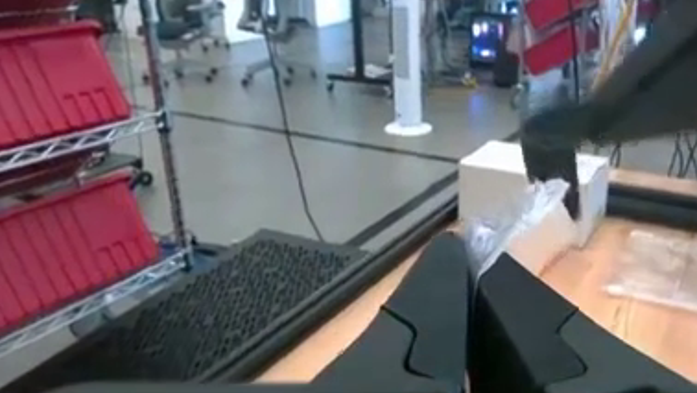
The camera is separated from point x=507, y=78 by 14 feet.
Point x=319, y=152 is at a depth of 11 feet.
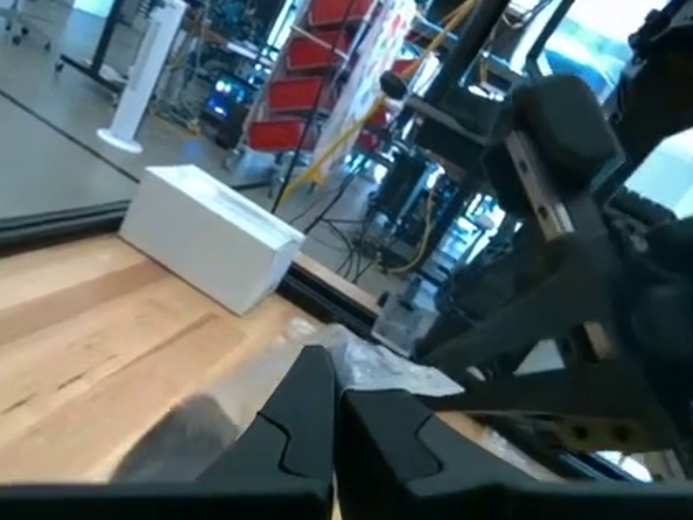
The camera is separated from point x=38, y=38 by 13 feet.
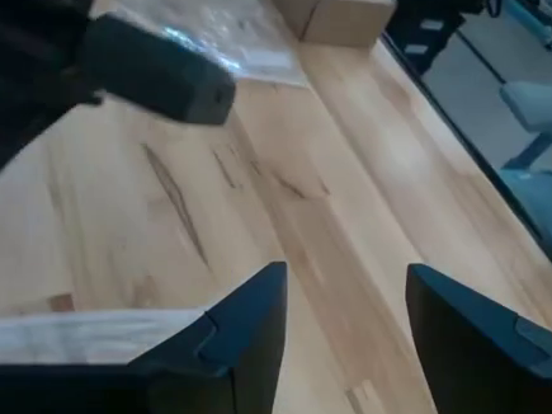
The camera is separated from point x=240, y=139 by 1 foot.
